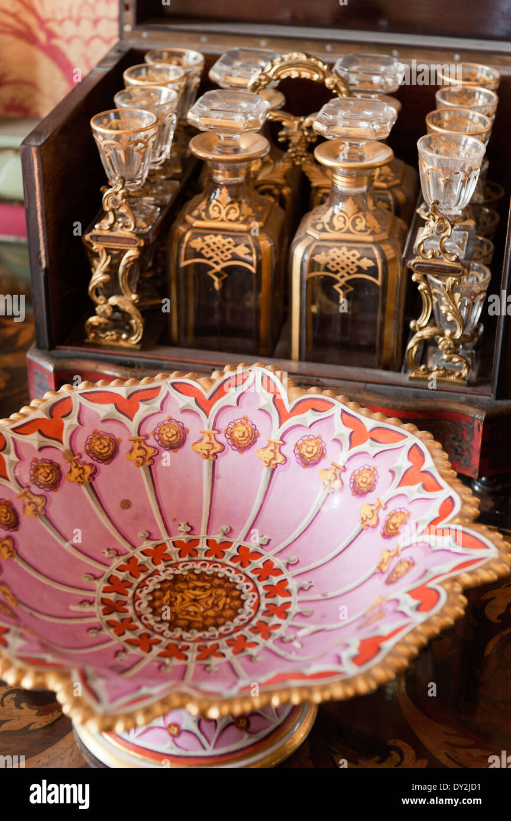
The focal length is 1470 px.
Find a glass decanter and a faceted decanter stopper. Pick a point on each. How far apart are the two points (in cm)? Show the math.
Glass decanter: pixel (350, 248), depth ≈ 91.3 cm
Faceted decanter stopper: pixel (229, 118), depth ≈ 90.0 cm
Difference across the image ≈ 10.8 cm
Depth difference = 91.3 - 90.0 = 1.3 cm
Total distance = sqrt(difference across the image^2 + depth difference^2) = sqrt(10.8^2 + 1.3^2) = 10.9 cm
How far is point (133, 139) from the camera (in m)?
0.898
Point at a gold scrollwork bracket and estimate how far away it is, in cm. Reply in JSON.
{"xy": [440, 299], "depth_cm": 91.6}
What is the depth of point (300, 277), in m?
0.928
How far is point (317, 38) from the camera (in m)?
1.032
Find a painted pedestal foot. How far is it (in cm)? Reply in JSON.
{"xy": [205, 740], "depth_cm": 76.7}
